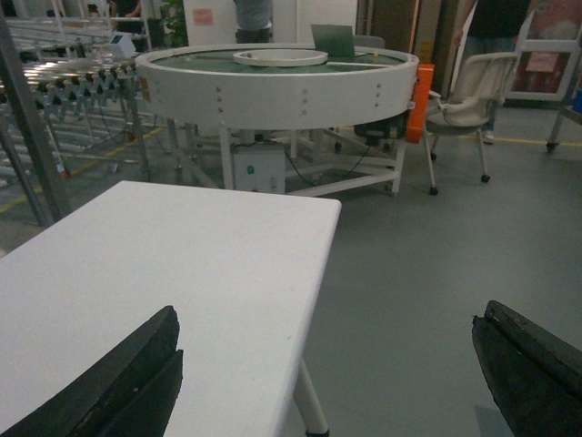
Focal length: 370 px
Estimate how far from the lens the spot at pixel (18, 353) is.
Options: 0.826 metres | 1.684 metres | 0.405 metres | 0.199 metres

0.405 metres

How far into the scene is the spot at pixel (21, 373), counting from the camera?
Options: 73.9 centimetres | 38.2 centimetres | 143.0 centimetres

38.2 centimetres

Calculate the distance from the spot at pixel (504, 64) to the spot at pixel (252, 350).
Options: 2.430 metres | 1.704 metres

2.430 metres

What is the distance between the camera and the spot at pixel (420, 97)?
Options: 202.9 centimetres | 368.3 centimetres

202.9 centimetres

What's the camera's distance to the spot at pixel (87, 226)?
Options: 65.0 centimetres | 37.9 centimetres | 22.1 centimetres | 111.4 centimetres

65.0 centimetres

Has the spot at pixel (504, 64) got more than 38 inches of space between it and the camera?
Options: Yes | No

Yes

